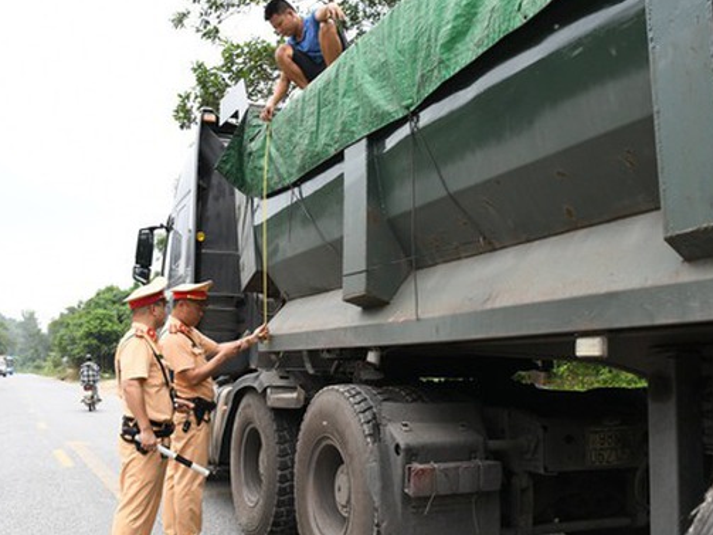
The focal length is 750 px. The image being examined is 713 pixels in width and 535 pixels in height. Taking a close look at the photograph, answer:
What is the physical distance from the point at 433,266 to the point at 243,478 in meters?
2.76

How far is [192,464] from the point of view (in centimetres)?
469

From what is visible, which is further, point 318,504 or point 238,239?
point 238,239

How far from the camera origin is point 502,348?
3.49 m

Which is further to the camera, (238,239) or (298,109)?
(238,239)

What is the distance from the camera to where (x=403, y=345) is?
364 cm

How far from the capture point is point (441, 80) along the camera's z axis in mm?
3134

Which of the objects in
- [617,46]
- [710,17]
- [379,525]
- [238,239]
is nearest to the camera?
[710,17]

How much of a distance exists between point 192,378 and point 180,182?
10.3 feet

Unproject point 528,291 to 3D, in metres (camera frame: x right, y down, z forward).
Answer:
(0.63, 0.09, 2.78)

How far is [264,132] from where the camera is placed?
17.0ft

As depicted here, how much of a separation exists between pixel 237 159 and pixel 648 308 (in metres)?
3.87

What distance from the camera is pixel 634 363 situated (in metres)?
2.68

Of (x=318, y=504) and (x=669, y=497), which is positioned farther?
(x=318, y=504)

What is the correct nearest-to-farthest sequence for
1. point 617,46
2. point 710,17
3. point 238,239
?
point 710,17, point 617,46, point 238,239

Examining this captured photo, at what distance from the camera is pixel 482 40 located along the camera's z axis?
2.86 meters

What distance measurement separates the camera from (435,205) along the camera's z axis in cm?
343

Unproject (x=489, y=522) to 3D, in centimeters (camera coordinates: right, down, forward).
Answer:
(63, 121, 359)

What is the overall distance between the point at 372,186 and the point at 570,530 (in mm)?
1996

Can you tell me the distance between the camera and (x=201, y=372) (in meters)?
4.91

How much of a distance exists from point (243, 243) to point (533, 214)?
355cm

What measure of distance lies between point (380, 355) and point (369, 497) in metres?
0.73

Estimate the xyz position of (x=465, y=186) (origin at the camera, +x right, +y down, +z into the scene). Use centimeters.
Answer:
(46, -34, 322)
